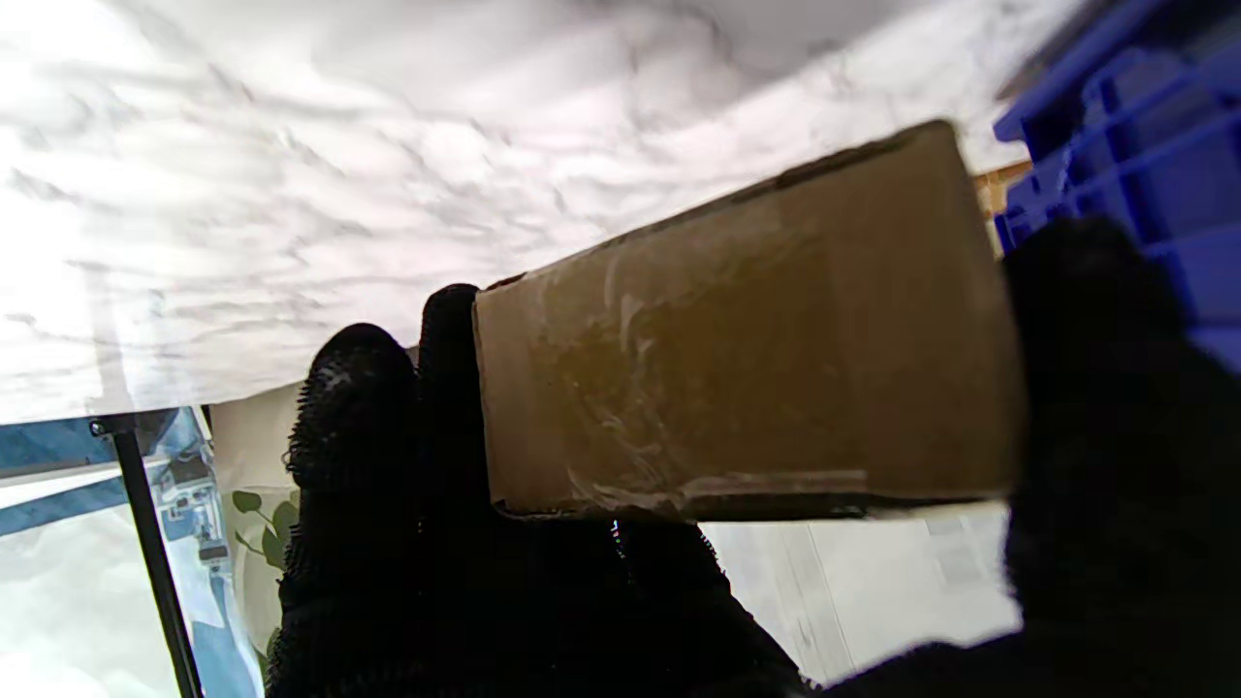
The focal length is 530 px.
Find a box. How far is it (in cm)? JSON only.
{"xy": [747, 338], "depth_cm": 6.8}
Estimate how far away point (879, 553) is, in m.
0.575
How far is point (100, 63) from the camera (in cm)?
10.8
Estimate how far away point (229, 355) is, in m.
0.392
